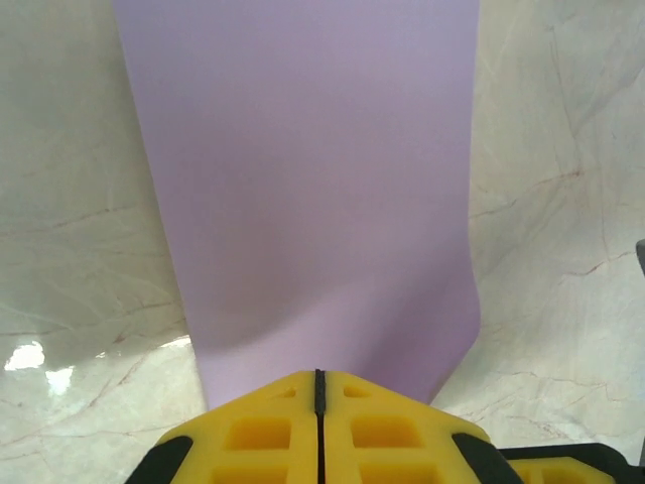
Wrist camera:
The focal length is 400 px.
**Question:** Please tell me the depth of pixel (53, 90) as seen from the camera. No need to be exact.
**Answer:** 0.08 meters.

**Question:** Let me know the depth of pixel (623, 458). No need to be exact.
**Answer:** 0.11 meters.

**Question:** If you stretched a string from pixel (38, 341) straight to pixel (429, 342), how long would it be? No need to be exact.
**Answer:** 0.12 meters.

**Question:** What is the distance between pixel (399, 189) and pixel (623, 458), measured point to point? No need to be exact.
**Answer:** 0.10 meters.

